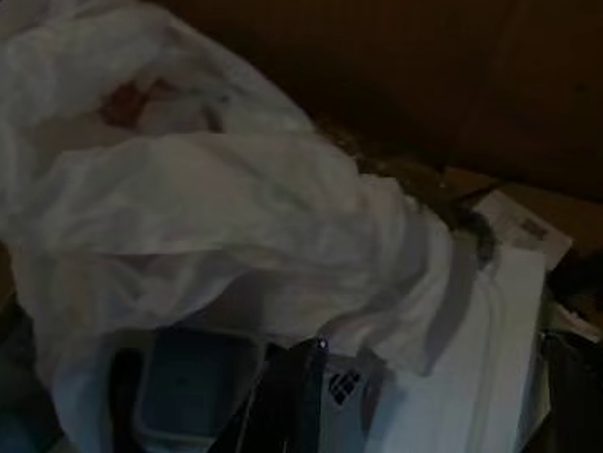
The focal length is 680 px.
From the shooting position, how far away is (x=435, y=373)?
27.0 centimetres

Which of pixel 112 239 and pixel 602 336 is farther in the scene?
pixel 602 336

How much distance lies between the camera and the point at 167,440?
265mm

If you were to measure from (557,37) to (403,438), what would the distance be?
183mm

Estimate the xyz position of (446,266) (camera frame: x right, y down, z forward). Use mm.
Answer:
(56, 16, 262)

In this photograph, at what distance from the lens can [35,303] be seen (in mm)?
262

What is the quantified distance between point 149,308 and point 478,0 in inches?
7.16

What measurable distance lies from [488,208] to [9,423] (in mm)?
243

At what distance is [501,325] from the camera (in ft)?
0.93

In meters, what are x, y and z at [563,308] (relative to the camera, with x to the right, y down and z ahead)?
(0.140, 0.044, 0.352)

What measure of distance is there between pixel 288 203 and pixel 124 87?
9.2 cm

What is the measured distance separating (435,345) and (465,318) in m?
0.02

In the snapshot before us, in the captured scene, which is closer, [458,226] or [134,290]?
[134,290]

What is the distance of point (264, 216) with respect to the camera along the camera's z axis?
0.744ft

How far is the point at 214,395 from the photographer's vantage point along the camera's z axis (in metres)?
0.27

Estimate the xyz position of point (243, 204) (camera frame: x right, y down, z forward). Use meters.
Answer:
(-0.019, -0.007, 0.231)

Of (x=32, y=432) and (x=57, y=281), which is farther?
(x=32, y=432)

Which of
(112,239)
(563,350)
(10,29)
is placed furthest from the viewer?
(10,29)

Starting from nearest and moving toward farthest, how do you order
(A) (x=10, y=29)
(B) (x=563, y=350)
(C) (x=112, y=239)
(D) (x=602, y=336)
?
(B) (x=563, y=350), (C) (x=112, y=239), (A) (x=10, y=29), (D) (x=602, y=336)

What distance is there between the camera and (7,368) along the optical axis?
317 mm

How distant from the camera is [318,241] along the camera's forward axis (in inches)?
8.86

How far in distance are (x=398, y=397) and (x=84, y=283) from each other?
125 millimetres

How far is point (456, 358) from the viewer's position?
274mm
